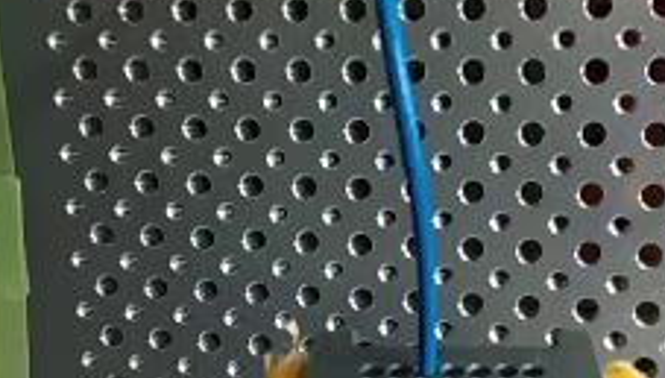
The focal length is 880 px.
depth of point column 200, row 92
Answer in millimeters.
323
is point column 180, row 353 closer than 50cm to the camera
yes
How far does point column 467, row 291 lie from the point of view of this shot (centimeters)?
30.4
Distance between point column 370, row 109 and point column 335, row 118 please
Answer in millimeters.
13
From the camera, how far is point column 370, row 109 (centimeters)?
30.5
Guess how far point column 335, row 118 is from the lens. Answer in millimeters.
309
